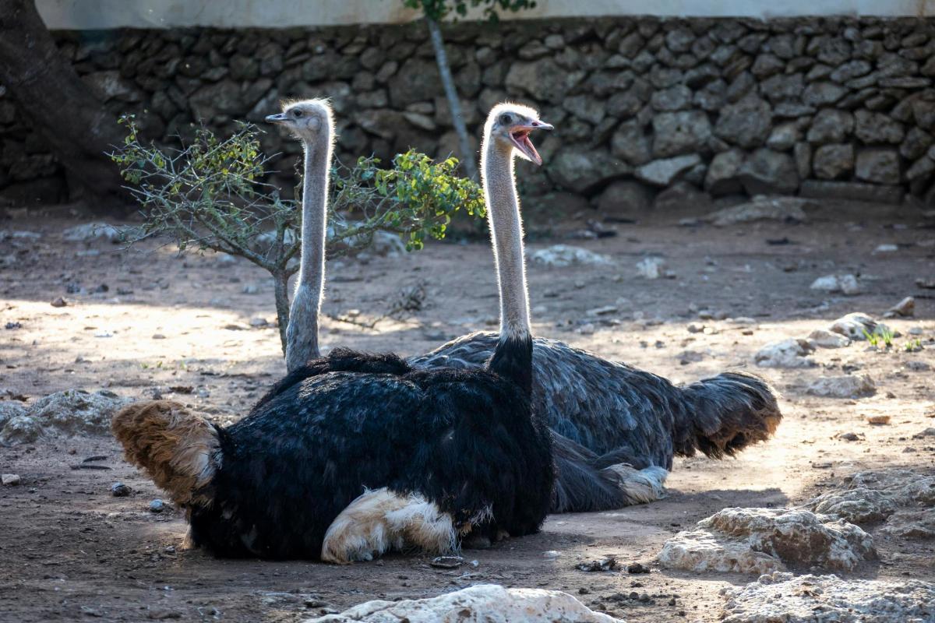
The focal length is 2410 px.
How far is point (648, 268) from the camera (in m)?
18.922
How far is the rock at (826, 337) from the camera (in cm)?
1421.1
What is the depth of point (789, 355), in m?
13.508
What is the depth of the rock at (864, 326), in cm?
1453.1
